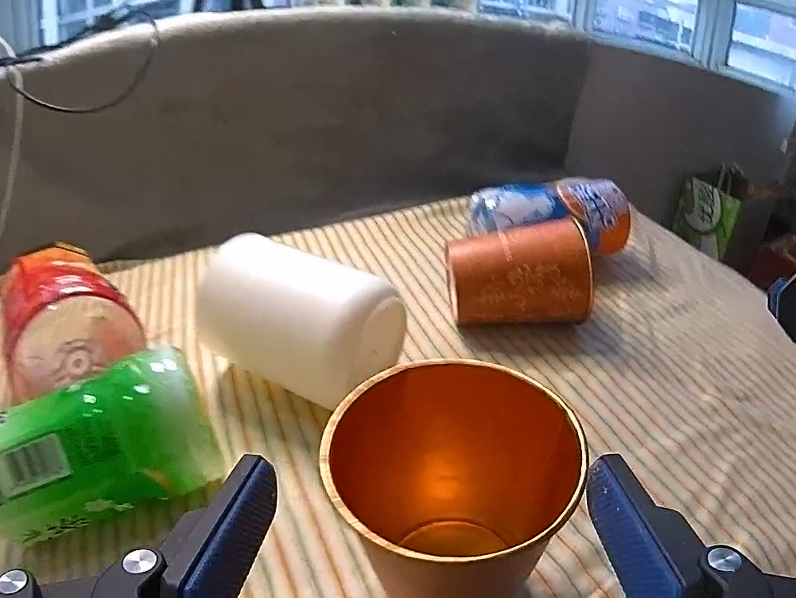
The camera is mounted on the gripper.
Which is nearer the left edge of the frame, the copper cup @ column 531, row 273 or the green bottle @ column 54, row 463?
The green bottle.
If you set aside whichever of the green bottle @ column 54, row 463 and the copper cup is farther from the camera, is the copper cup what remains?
No.
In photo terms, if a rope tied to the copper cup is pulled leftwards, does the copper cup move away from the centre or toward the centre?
Toward the centre.
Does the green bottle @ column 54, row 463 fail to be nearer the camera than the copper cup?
No.
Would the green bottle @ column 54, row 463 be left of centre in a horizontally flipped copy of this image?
No.
